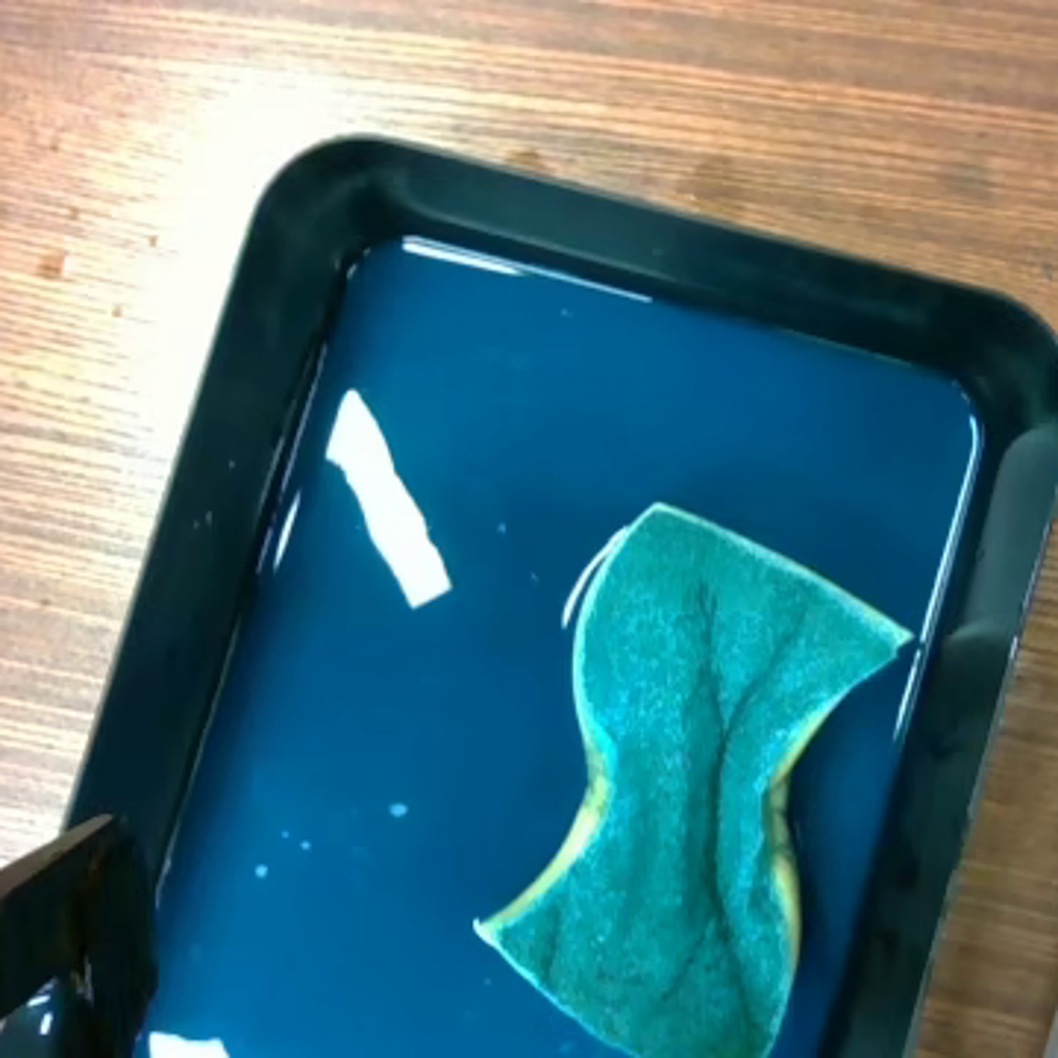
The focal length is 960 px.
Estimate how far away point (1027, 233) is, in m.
0.244
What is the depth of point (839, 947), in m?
0.233
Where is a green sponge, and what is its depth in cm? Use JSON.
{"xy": [724, 642], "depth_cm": 20.9}
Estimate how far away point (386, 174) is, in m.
0.225
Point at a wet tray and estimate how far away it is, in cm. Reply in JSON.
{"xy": [533, 368], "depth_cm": 24.7}
